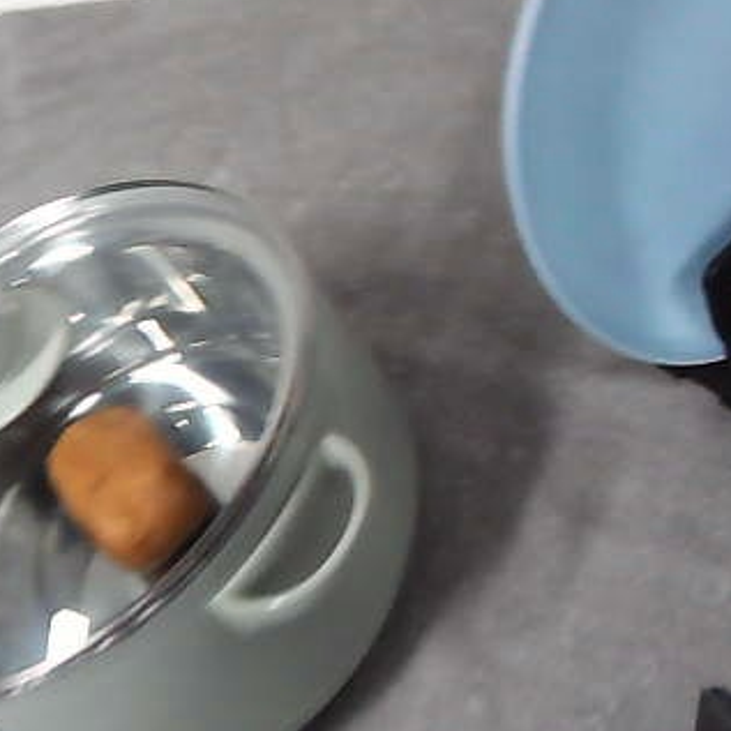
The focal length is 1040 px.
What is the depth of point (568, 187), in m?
0.39
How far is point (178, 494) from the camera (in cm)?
43.2
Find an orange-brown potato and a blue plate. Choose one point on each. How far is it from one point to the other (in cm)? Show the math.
Orange-brown potato: pixel (118, 478), depth ≈ 43.1 cm
Blue plate: pixel (692, 58), depth ≈ 40.5 cm
Offset in the image plane ≈ 28.0 cm
Depth offset = 43.1 - 40.5 = 2.6 cm
Straight-line distance = sqrt(offset in the image plane^2 + depth offset^2) = sqrt(28.0^2 + 2.6^2) = 28.1 cm
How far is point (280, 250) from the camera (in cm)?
40.7
